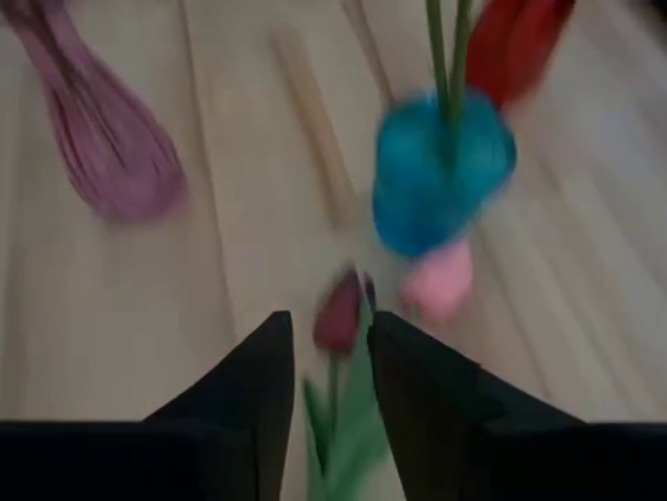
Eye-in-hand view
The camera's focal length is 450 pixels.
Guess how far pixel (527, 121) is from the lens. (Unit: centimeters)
34.1 centimeters
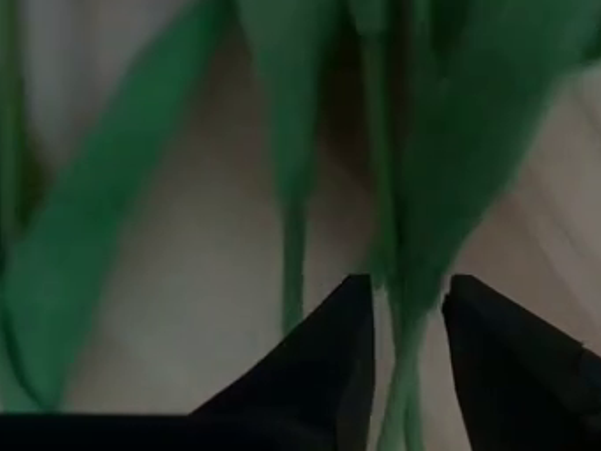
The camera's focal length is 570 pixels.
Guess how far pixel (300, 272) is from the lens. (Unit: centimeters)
12.4 centimeters
